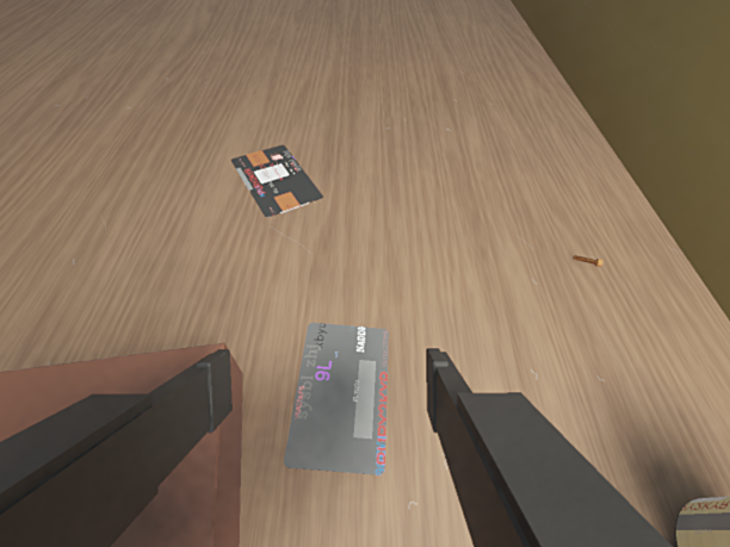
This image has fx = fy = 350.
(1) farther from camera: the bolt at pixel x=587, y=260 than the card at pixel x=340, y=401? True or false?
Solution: true
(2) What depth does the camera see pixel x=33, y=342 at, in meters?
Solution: It's about 0.217 m away.
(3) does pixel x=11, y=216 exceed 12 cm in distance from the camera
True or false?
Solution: true
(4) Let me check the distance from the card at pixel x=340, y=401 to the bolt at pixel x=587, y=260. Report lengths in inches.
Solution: Just about 8.8 in.
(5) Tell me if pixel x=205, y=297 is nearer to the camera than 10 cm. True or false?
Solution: false
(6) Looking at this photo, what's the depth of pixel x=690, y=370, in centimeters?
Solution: It's 23.7 cm away.
